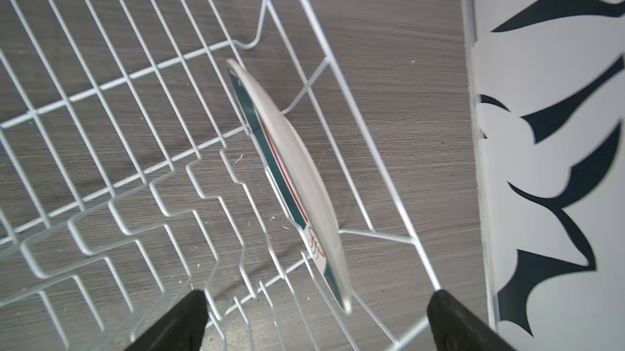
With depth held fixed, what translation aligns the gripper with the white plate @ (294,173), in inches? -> 0.5 inches to the left, 1.6 inches up
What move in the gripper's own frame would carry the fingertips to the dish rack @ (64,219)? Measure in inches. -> 9.7 inches to the left, 2.1 inches down, 4.5 inches forward
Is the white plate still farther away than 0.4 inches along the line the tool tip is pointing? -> Yes
